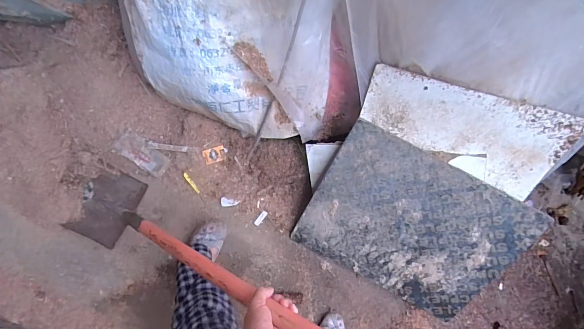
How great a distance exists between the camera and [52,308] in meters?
0.937

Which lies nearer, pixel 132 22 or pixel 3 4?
pixel 132 22

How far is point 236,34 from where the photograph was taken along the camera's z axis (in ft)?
2.439

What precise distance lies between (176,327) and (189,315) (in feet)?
0.125

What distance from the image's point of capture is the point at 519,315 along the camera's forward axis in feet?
4.061

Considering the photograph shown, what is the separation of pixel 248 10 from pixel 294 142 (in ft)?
1.495

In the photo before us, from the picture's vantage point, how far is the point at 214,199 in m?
1.081

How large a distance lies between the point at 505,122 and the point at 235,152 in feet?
2.456

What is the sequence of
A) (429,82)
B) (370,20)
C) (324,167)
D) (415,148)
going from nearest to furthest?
(370,20)
(429,82)
(415,148)
(324,167)

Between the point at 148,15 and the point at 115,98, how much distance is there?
353 millimetres

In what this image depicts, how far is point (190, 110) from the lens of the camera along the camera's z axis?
981 millimetres

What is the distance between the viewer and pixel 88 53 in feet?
2.894

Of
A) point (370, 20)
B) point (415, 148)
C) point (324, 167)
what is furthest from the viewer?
point (324, 167)

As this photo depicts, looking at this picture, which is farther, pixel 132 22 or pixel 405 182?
pixel 405 182

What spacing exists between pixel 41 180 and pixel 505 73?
1.240 m

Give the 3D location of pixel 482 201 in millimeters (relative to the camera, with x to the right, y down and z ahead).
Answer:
(531, 103, 913)

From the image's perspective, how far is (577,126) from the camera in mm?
740

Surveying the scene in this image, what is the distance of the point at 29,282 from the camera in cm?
93.9

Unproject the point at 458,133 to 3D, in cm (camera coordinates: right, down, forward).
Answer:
(43.2, -8.1, 85.3)

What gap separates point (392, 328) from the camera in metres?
1.132

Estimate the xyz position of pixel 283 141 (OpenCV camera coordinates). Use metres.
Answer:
(-0.027, -0.076, 1.066)

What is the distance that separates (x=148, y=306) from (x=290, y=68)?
0.825 meters
